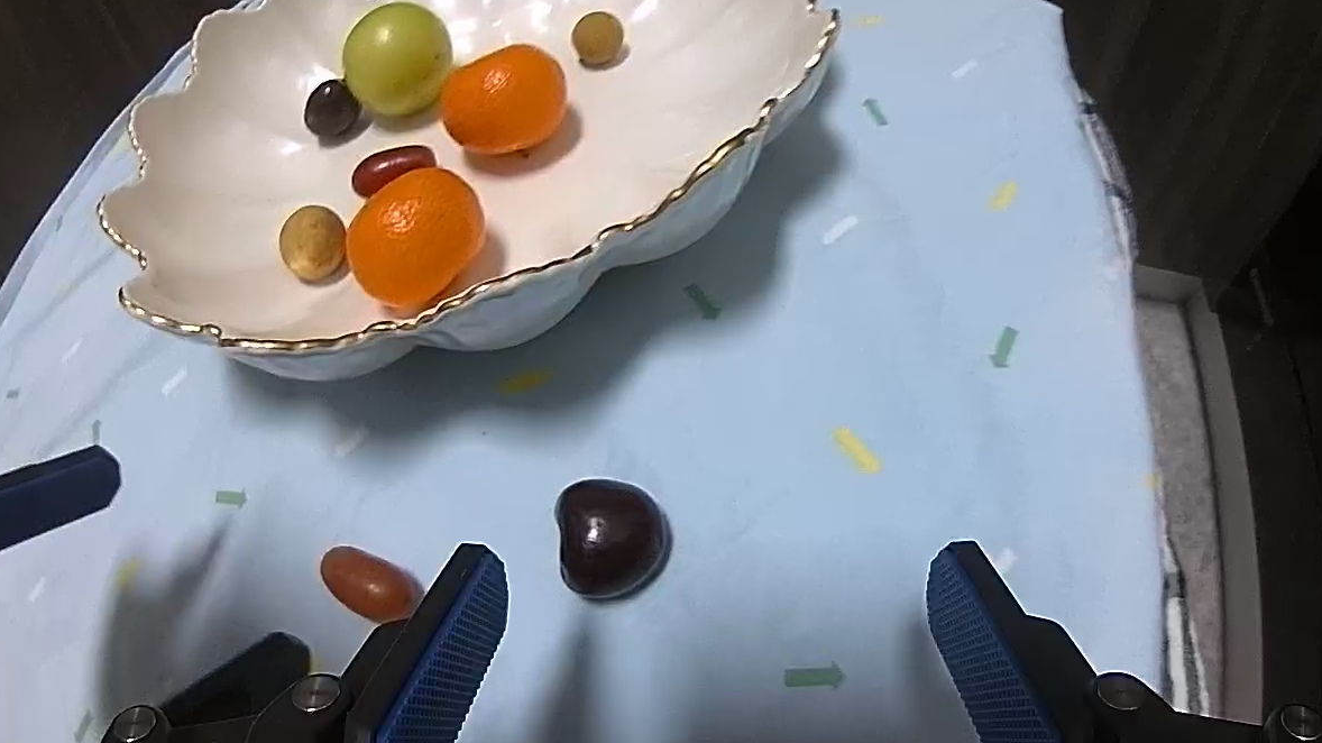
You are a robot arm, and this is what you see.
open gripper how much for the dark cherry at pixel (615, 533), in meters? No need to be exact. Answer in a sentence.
The dark cherry at pixel (615, 533) has a width of 0.03 m.

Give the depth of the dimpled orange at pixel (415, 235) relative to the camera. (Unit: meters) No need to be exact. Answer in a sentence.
From the viewpoint of this photo, the dimpled orange at pixel (415, 235) is 0.19 m away.

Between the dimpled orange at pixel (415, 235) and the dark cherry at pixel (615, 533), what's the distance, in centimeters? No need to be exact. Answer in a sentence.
The real-world distance between the dimpled orange at pixel (415, 235) and the dark cherry at pixel (615, 533) is approximately 10 cm.

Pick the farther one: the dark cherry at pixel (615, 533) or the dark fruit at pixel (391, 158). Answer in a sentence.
As for the dark cherry at pixel (615, 533) and the dark fruit at pixel (391, 158), the farther away is the dark fruit.

